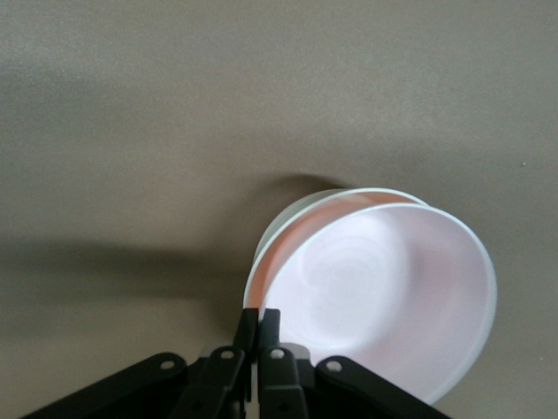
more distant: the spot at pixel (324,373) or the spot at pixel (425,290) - The spot at pixel (425,290).
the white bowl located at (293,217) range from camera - 176 millimeters.
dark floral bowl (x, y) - Dark floral bowl not found.
